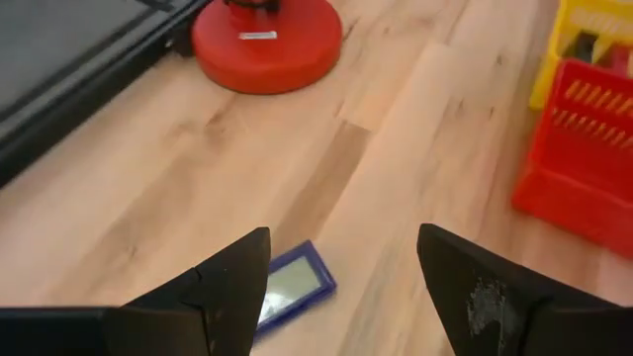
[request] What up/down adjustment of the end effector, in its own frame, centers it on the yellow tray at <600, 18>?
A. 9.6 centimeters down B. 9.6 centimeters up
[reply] B
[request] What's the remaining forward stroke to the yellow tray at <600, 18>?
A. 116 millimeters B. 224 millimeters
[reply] B
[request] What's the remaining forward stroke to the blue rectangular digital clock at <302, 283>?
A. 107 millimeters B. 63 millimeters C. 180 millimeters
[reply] B
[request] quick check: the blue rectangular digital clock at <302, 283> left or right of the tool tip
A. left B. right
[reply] A
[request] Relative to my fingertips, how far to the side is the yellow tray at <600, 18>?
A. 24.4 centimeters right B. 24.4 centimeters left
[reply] A
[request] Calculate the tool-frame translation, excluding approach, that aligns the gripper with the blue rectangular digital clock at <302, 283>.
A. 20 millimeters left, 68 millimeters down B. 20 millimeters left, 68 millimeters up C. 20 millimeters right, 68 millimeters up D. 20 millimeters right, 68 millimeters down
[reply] A
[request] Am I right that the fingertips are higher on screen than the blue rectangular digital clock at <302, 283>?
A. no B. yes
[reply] B
